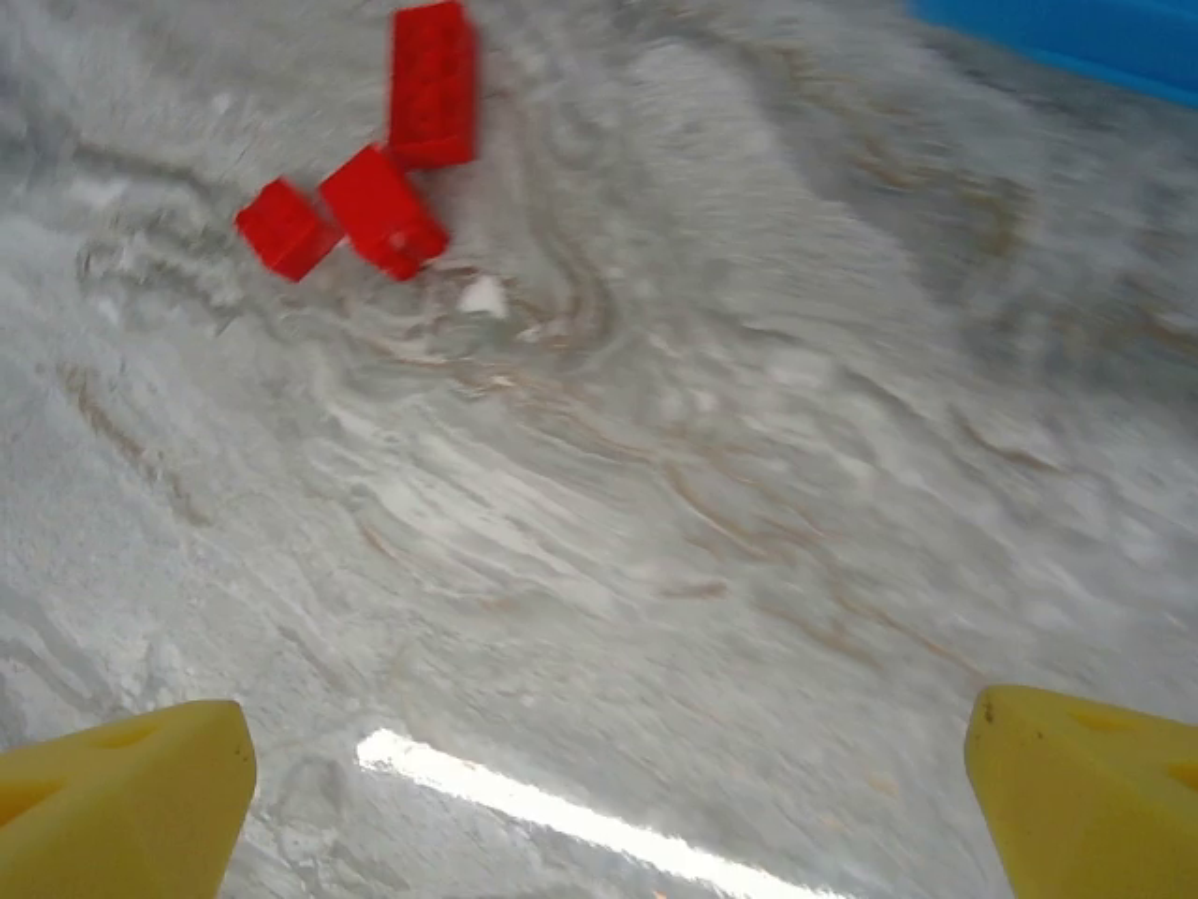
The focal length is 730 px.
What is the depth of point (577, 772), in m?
0.278
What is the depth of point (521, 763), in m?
0.284
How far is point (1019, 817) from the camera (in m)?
0.084
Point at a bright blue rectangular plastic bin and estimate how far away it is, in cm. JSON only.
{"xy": [1137, 45], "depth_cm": 22.1}
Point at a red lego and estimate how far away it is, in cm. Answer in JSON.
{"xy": [435, 66], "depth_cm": 30.2}
